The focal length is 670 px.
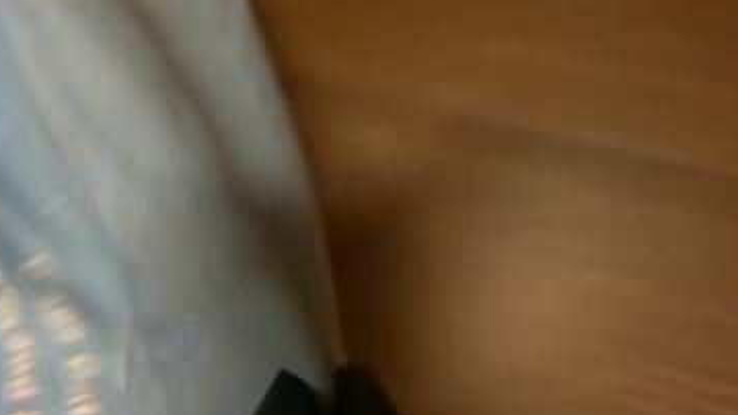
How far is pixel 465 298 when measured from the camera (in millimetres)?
199

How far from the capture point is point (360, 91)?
0.208 meters

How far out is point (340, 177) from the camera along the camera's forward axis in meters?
0.205

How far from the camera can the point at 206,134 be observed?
210 millimetres

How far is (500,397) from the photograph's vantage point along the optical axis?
0.195 m

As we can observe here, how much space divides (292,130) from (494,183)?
64 millimetres

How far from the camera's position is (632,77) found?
203 millimetres

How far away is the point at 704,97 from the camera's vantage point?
0.201m

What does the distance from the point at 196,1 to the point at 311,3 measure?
4.0cm

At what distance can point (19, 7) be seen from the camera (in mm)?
219

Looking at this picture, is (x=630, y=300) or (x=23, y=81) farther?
(x=23, y=81)

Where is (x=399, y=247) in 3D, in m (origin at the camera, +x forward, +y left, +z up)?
(0.202, -0.009, -0.012)

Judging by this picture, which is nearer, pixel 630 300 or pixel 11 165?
pixel 630 300

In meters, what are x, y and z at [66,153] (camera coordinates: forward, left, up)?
(0.215, 0.101, 0.018)

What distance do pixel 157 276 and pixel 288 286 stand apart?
4.2 cm

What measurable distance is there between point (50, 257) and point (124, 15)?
85 millimetres

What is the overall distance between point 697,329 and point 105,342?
0.175 meters

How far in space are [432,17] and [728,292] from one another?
117 millimetres

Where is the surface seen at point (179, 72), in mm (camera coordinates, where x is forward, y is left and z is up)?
(214, 63, 45)

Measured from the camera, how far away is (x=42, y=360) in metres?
0.210
